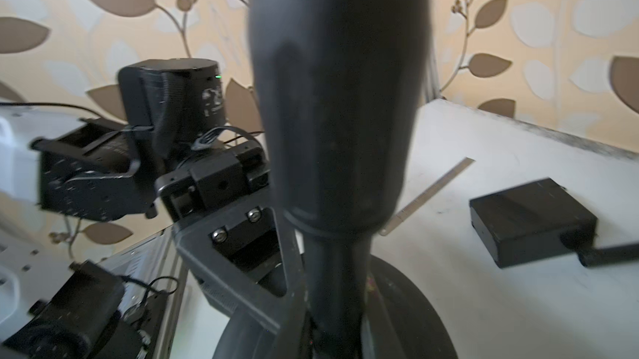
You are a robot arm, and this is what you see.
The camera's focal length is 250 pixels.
fingertips to the thin ruler (cm) = 42.9
Euclidean distance to the black box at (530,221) from fingertips (cm) = 28.9
